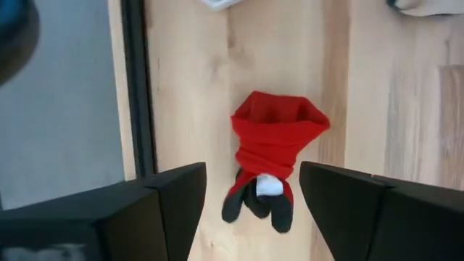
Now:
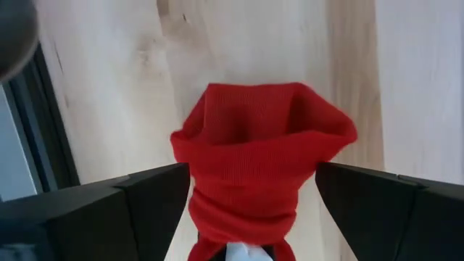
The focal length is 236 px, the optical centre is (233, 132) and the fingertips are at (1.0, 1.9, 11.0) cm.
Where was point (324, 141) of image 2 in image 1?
[313, 126]
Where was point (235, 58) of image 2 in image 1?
[269, 77]
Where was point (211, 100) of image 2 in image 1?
[255, 100]
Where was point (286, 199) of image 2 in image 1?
[290, 156]
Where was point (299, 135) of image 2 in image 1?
[301, 122]
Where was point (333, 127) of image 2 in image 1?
[319, 121]
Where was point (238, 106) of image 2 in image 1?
[270, 105]
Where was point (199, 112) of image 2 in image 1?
[247, 106]
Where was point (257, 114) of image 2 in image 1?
[282, 110]
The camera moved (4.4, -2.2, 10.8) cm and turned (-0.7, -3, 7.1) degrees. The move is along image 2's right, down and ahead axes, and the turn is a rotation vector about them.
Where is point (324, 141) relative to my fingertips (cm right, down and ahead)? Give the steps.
Same point in image 1: (313, 126)
Lens distortion: small
With the camera's turn undone = (313, 126) rotated by (0.7, 3, -7.1) degrees = (325, 112)
Parallax in y = 112 − 141 = -29 px
Pixels from centre = 112 − 132 = -20 px
Depth = (focal length × move down − pixels from centre × move ahead) ÷ parallax = (236 × (-2.2) − (-20) × 10.8) ÷ (-29) = (-519.2 − (-216)) ÷ (-29) = -303.2 ÷ (-29) = 10.5 cm
Right of the camera = (x − centre x) × depth ÷ focal length = (324 − 233) × 10.5 ÷ 236 = 4.0 cm
Down from the camera = (y − centre y) × depth ÷ focal length = (141 − 132) × 10.5 ÷ 236 = 0.4 cm
Offset = (right, down, depth) − fingertips = (4.0, 0.4, 10.5) − (1.0, 1.9, 11.0) = (3.0, -1.5, -0.5) cm
Is that point where the fingertips would close? maybe
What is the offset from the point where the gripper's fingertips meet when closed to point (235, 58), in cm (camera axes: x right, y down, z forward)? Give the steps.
Same point in image 1: (269, 77)
Lens distortion: small
With the camera's turn undone = (269, 77) rotated by (0.7, 3, -7.1) degrees = (274, 69)
Parallax in x = 274 − 235 = 39 px
Pixels from centre = 274 − 233 = 41 px
Depth = (focal length × move right − pixels from centre × move ahead) ÷ parallax = (236 × 4.4 − 41 × 10.8) ÷ 39 = (1038.4 − 442.8) ÷ 39 = 595.6 ÷ 39 = 15.3 cm
Right of the camera = (x − centre x) × depth ÷ focal length = (235 − 233) × 15.3 ÷ 236 = 0.1 cm
Down from the camera = (y − centre y) × depth ÷ focal length = (58 − 132) × 15.3 ÷ 236 = -4.8 cm
Offset = (right, down, depth) − fingertips = (0.1, -4.8, 15.3) − (1.0, 1.9, 11.0) = (-0.9, -6.7, 4.3) cm
Is that point where the fingertips would close? no
